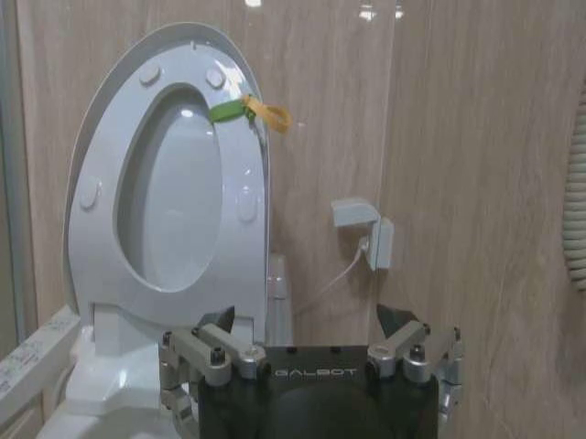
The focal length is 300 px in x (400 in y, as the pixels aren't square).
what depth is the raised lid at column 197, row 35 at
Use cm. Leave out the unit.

62.3

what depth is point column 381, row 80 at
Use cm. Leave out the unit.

84.8

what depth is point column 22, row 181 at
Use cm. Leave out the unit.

89.2

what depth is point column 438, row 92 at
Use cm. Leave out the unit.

61.0

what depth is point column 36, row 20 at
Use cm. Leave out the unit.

85.2

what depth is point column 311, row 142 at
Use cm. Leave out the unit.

86.6

